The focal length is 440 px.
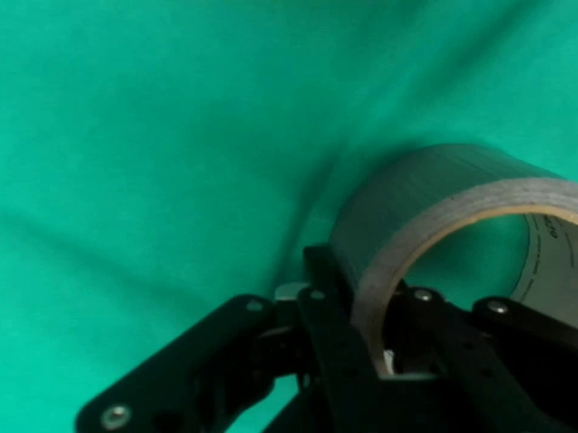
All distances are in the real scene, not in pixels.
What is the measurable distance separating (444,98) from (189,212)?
10.6 cm

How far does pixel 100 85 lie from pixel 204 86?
3.7 cm

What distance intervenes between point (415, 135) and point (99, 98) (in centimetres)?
11.8

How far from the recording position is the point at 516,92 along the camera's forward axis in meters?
0.168

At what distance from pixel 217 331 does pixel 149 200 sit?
0.083m

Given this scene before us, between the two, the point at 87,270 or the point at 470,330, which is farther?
the point at 87,270

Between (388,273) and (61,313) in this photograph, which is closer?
(388,273)

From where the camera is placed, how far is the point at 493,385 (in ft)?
0.278

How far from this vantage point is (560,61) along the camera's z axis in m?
0.166

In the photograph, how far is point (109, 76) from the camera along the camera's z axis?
154mm

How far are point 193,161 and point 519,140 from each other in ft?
0.412

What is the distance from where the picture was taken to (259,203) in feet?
0.581

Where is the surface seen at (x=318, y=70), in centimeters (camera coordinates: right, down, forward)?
(1.0, -5.2, 16.0)

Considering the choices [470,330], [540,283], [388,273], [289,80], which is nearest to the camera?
[470,330]

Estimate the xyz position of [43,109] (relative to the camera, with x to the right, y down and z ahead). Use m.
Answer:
(-0.090, -0.039, 0.157)

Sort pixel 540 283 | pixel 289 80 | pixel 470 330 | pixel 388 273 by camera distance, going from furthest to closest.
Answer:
pixel 540 283, pixel 289 80, pixel 388 273, pixel 470 330

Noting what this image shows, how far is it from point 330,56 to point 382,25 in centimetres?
2.0

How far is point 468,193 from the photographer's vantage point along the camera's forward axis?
0.126 meters

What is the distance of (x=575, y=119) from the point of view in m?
0.174

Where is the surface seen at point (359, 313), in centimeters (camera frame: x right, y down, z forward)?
(2.1, 3.0, 13.6)

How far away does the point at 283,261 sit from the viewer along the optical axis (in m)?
0.188

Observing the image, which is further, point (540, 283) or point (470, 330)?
point (540, 283)

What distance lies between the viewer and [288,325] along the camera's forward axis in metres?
0.121
